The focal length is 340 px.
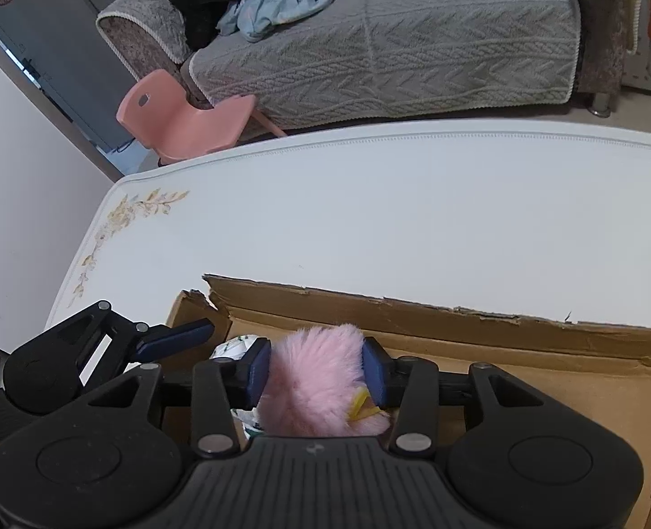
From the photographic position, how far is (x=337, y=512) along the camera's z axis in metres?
0.04

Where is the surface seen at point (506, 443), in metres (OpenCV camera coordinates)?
(0.036, 0.035, 0.052)

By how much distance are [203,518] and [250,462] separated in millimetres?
15

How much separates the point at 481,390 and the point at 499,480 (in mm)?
35

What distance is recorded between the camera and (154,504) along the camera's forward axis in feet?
0.12

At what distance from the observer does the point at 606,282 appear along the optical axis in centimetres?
15.4

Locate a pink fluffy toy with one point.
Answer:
(317, 379)

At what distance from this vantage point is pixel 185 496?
0.131 feet

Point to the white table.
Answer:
(362, 212)

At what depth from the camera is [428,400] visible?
7.4cm

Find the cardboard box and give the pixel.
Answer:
(497, 334)

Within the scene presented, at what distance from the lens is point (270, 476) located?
0.05 metres

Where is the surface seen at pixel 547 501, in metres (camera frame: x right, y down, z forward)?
(0.036, 0.038, 0.034)

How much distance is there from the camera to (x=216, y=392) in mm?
76

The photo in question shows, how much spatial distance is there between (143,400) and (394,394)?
0.07 metres

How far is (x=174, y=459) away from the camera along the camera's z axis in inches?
1.90

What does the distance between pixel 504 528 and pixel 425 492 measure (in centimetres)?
1.5
